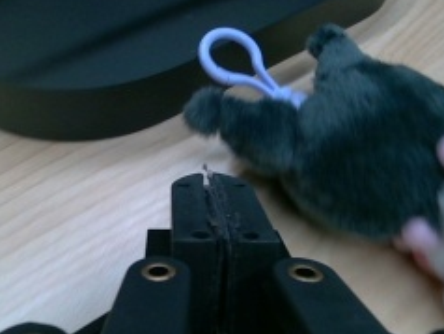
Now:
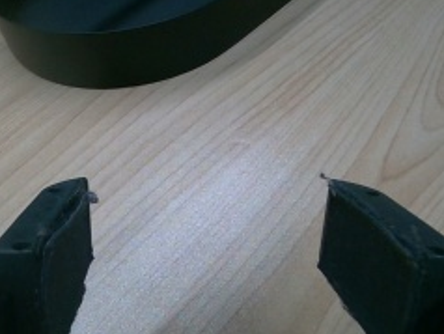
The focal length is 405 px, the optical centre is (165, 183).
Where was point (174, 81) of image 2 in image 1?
[95, 146]
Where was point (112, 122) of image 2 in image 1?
[16, 178]
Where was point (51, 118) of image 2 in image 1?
out of view
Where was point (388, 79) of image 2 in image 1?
hidden
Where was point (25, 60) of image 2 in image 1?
out of view
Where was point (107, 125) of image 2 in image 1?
[8, 182]
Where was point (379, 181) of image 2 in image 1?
hidden
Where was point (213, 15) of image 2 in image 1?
[146, 90]
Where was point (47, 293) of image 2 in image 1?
on the gripper
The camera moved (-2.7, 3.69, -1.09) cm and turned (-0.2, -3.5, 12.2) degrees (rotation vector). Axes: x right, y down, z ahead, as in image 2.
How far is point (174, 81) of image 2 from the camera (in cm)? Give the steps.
Match in image 1: (95, 146)
Lens distortion: small
Without the rotation = (95, 146) rotated by (0.2, 3.5, -12.2) degrees = (114, 158)
Disparity in y = 158 − 81 = 77 px
Pixels from centre = 158 − 183 = -25 px
Depth = (focal length × move down − pixels from centre × move ahead) ÷ disparity = (405 × 3.69 − (-25) × (-1.09)) ÷ 77 = (1494.45 − 27.25) ÷ 77 = 1467.2 ÷ 77 = 19.1 cm
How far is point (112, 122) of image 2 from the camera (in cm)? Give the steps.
Match in image 1: (16, 178)
Lens distortion: small
Without the rotation = (16, 178) rotated by (0.2, 3.5, -12.2) degrees = (45, 205)
Disparity in y = 205 − 122 = 83 px
Pixels from centre = 205 − 183 = 22 px
Depth = (focal length × move down − pixels from centre × move ahead) ÷ disparity = (405 × 3.69 − 22 × (-1.09)) ÷ 83 = (1494.45 − (-23.98)) ÷ 83 = 1518.43 ÷ 83 = 18.3 cm
